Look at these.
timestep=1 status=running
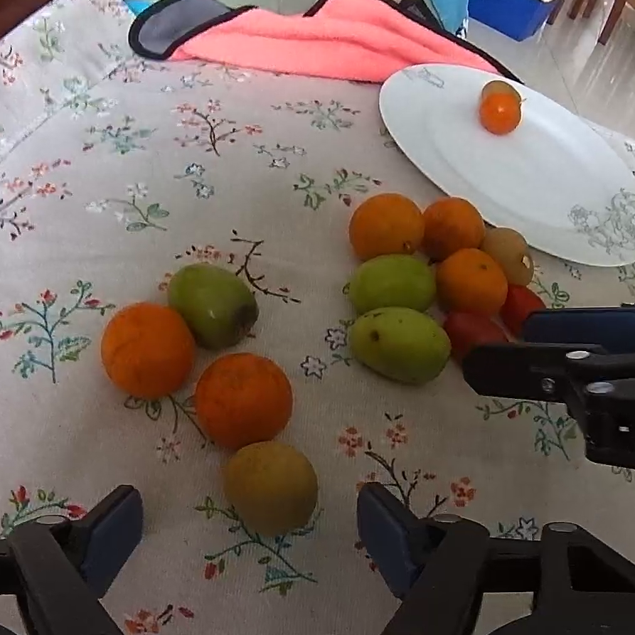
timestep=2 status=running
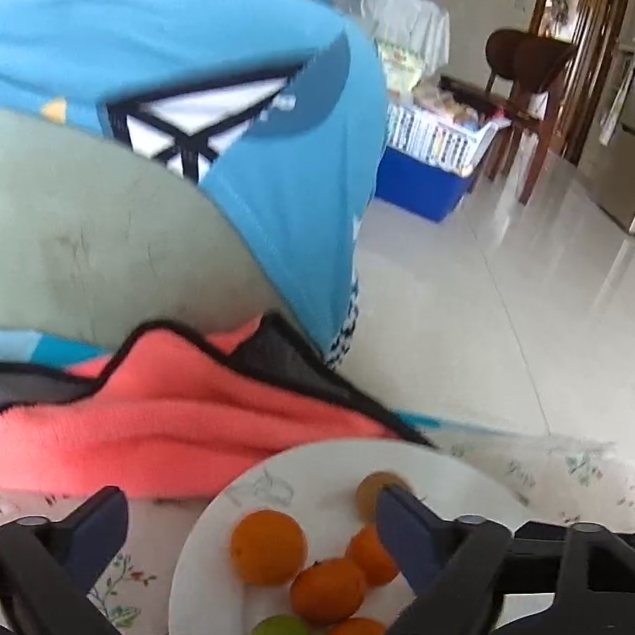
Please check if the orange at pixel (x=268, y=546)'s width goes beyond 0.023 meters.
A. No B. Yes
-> B
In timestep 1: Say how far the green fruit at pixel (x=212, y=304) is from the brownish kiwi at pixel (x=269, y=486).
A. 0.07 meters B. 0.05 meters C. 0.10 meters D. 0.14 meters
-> A
